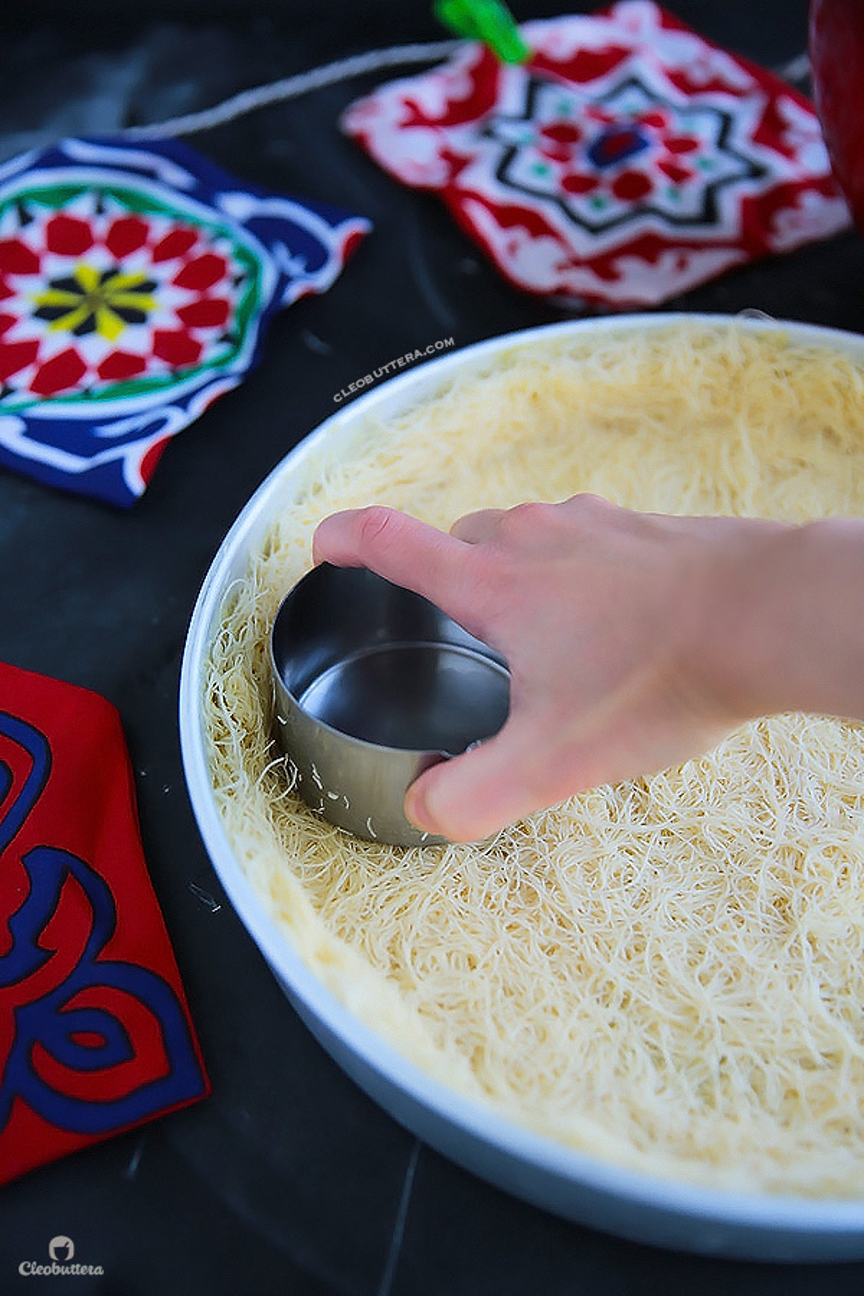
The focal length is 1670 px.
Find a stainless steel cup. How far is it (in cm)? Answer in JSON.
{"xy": [375, 696], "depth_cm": 58.9}
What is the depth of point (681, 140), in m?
0.826
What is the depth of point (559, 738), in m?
0.486
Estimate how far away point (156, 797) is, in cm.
58.9
